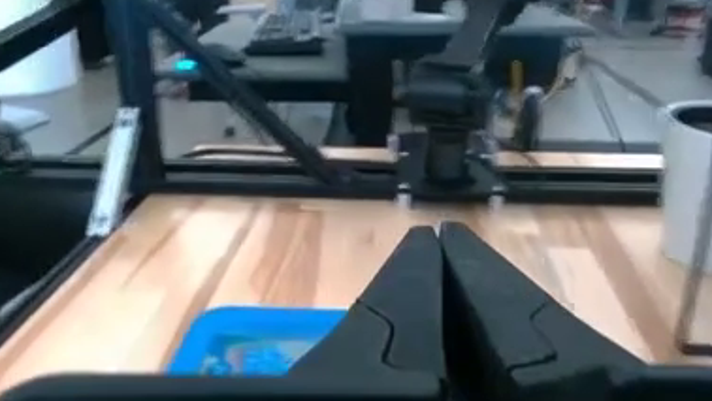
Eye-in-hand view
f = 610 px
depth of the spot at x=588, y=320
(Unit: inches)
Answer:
20.0 inches.
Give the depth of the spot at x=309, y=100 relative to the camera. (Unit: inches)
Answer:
42.5 inches.
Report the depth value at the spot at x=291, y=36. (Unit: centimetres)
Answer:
119.9 centimetres.
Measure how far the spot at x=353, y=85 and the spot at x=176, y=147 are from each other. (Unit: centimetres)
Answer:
39.7 centimetres.
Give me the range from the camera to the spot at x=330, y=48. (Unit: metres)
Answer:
1.217 metres.
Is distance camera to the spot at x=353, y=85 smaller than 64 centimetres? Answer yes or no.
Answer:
No.
